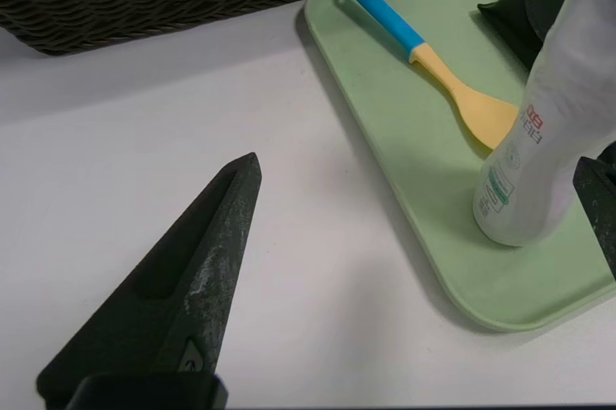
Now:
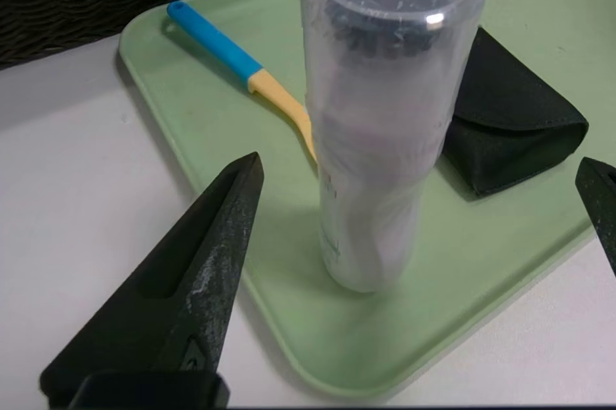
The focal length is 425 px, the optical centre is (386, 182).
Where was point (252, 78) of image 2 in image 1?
[415, 49]
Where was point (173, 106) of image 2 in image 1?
[344, 66]
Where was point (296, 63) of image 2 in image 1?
[449, 42]
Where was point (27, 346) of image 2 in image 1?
hidden
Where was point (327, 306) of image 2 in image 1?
[475, 253]
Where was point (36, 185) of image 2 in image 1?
[235, 118]
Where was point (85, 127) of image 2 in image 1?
[272, 76]
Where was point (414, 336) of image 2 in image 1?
[552, 293]
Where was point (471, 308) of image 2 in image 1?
[605, 277]
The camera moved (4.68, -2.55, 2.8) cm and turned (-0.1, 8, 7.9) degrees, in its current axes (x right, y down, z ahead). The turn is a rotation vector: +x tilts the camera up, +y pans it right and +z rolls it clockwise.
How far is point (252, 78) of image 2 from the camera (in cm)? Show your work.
Match in image 1: (415, 49)
Lens distortion: small
With the camera's turn undone = (415, 49) rotated by (0.1, -8, -7.9) degrees = (337, 49)
Parallax in x = 337 - 252 = 85 px
Pixels from centre = 337 - 386 = -49 px
Depth = (focal length * move right - pixels from centre * move ahead) / parallax = (425 * 4.68 - (-49) * 2.8) / 85 = (1989 - (-137.2)) / 85 = 2126.2 / 85 = 25.0 cm
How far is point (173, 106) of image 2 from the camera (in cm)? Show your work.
Match in image 1: (344, 66)
Lens distortion: small
With the camera's turn undone = (344, 66) rotated by (0.1, -8, -7.9) degrees = (267, 73)
Parallax in x = 267 - 173 = 94 px
Pixels from centre = 267 - 386 = -119 px
Depth = (focal length * move right - pixels from centre * move ahead) / parallax = (425 * 4.68 - (-119) * 2.8) / 94 = (1989 - (-333.2)) / 94 = 2322.2 / 94 = 24.7 cm
